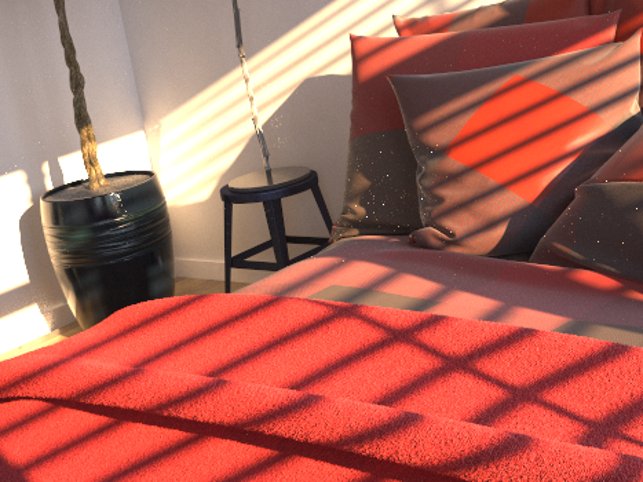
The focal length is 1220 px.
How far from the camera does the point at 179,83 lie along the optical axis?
462 centimetres

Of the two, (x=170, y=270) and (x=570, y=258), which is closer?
(x=570, y=258)

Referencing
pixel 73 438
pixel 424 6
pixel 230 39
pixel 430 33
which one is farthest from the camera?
pixel 230 39

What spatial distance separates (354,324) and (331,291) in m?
0.44

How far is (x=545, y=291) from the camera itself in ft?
7.94

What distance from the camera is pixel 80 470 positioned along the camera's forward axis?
76.6 inches

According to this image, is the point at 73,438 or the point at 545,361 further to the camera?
the point at 73,438

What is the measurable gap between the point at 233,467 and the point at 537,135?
127 cm

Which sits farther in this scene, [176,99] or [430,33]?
[176,99]

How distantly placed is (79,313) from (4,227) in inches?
17.9

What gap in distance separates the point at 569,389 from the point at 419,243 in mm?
1062

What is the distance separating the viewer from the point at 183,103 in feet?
15.2

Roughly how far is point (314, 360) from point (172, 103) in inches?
110

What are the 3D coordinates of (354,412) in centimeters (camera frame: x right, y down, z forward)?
(4, 23, 167)

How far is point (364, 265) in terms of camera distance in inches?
106

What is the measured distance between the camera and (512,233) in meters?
2.71

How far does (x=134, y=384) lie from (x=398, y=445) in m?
0.53

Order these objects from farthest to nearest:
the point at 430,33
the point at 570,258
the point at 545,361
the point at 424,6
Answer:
the point at 424,6 → the point at 430,33 → the point at 570,258 → the point at 545,361

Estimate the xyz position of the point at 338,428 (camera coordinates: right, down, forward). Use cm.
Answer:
(2, 25, 166)

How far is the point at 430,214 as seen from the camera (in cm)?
282

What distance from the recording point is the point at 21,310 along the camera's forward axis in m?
4.43

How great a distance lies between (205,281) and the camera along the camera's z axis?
482 centimetres

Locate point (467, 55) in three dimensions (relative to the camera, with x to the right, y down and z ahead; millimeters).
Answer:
(371, -472, 3109)
